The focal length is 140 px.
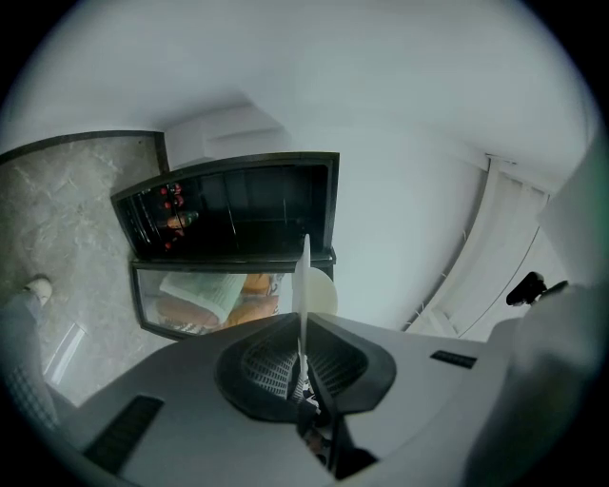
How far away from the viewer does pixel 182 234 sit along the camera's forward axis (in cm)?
58.4

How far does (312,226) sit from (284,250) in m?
0.186

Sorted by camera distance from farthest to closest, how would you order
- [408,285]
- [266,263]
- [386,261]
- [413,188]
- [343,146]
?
1. [408,285]
2. [386,261]
3. [413,188]
4. [343,146]
5. [266,263]

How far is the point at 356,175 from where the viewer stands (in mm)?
769

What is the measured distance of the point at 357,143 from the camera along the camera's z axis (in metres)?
0.673

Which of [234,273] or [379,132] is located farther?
[379,132]

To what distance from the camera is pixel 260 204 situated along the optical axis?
0.703m

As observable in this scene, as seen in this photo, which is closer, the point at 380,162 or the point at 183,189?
the point at 183,189

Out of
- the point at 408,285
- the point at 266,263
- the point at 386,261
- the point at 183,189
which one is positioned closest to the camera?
the point at 266,263

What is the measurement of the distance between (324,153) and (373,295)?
4.722 feet

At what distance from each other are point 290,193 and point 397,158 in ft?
2.252

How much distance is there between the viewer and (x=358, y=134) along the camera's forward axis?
64.8 centimetres

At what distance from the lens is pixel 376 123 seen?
0.609 meters

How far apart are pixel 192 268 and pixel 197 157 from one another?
0.650 meters

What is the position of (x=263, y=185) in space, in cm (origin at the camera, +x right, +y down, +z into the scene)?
(-20.2, -27.5, 65.7)

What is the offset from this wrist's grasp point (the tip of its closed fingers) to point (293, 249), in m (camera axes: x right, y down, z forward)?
(-0.049, -0.026, 0.423)

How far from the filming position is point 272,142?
25.81 inches

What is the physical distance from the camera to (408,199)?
2.785 ft

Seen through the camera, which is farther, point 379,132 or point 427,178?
point 427,178

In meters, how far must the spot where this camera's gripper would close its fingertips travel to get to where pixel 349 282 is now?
1.223

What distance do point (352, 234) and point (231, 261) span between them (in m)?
0.778

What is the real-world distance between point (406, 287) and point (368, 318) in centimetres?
61.1

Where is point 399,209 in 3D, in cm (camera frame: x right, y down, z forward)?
(66.1, -22.8, 88.7)

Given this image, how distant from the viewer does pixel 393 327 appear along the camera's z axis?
6.251ft

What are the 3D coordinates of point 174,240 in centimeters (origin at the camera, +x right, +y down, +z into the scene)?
(-62.0, -1.0, 54.8)

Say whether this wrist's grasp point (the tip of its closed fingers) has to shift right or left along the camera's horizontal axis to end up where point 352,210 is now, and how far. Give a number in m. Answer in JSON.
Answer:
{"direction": "right", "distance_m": 0.298}

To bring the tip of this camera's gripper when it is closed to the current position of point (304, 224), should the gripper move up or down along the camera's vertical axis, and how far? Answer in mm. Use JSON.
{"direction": "up", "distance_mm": 143}
